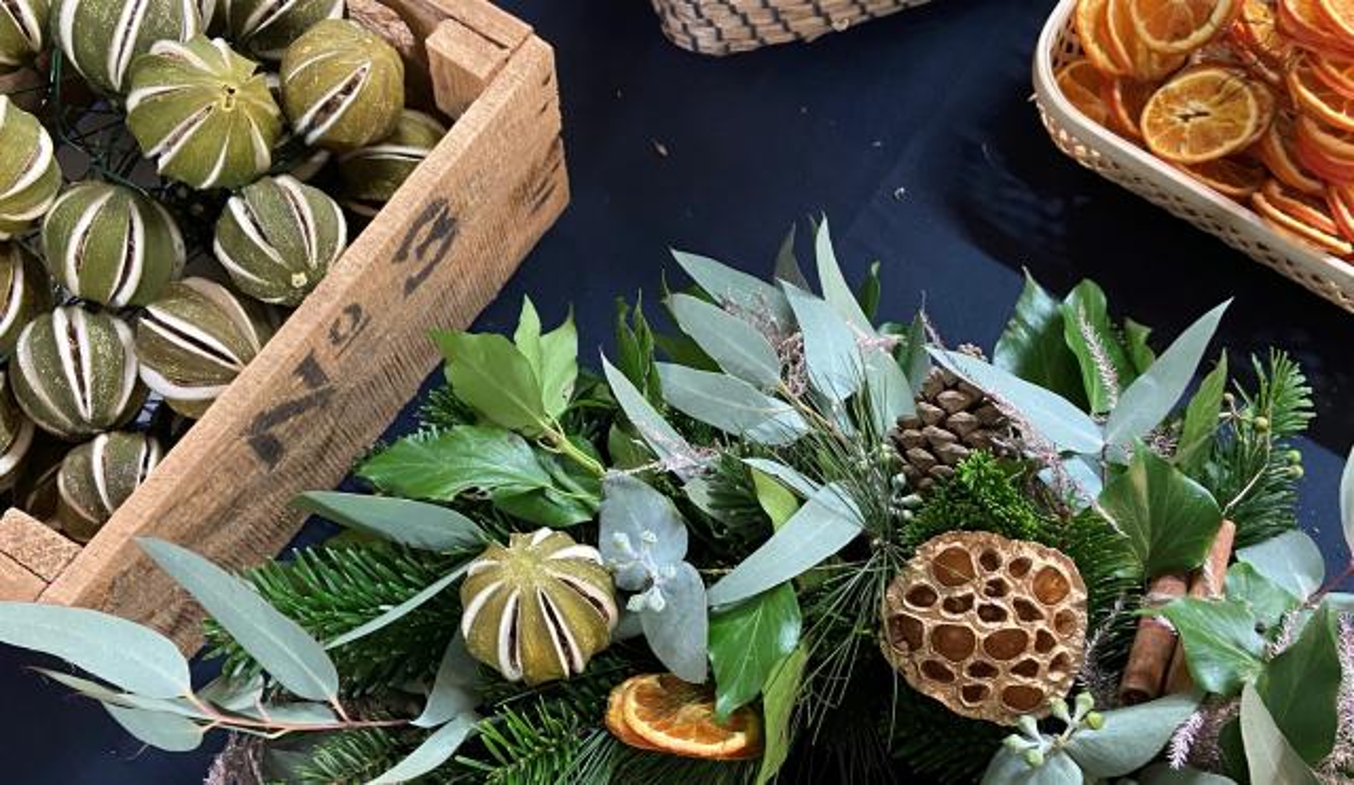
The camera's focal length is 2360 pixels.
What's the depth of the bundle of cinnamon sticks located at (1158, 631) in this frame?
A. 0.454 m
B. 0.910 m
B
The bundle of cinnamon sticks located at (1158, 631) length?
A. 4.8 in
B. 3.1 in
B
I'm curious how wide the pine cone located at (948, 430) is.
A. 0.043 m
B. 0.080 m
A
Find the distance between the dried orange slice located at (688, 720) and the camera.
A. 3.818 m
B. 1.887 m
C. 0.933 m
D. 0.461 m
C
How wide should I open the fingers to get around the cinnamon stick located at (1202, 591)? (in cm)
1.2 cm
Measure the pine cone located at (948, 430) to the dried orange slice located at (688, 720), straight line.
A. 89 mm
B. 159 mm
B
